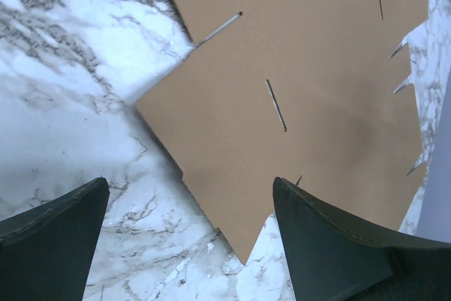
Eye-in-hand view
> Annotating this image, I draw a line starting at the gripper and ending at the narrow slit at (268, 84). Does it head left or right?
right
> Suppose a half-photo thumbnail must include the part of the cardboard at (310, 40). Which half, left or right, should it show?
right
